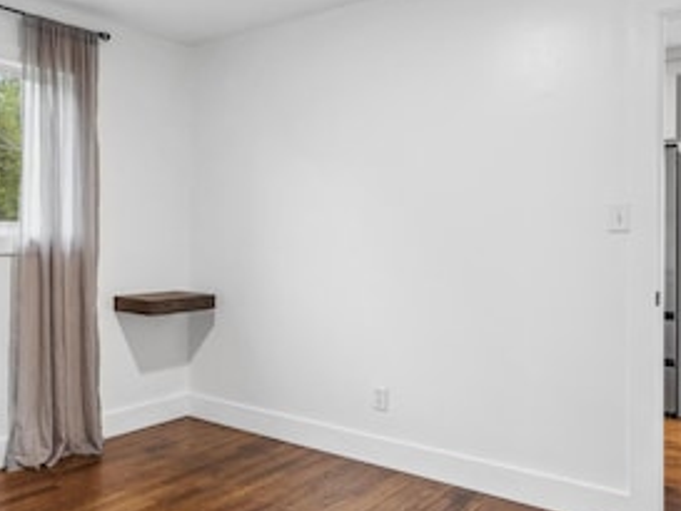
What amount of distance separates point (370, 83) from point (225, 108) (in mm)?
1117

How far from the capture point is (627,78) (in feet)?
10.7

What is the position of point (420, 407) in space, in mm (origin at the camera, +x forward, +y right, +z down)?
(3874, 382, 783)

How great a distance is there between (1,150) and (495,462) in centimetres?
299

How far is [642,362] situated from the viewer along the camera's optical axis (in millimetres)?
3257

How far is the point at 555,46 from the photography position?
11.2 feet

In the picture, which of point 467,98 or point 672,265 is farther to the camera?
point 672,265

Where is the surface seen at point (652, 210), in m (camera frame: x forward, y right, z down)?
(3.22, 1.26, -0.20)

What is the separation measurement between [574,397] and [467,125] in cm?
136

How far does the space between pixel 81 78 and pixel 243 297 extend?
66.8 inches

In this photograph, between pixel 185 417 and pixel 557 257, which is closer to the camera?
pixel 557 257

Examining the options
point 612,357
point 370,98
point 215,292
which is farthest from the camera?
point 215,292

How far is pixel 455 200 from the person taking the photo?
3726 mm

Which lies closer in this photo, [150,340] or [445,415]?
[445,415]

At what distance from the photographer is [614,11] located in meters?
3.27

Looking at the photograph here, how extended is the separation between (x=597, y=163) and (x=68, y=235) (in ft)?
8.82

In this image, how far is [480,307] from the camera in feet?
12.1

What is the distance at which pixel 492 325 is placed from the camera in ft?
12.0

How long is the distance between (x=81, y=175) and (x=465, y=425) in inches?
96.3

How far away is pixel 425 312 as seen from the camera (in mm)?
3851

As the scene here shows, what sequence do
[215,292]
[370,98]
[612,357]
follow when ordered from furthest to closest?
[215,292]
[370,98]
[612,357]

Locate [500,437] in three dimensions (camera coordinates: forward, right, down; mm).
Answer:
(3643, 730, 864)

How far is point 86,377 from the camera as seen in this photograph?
3887 mm
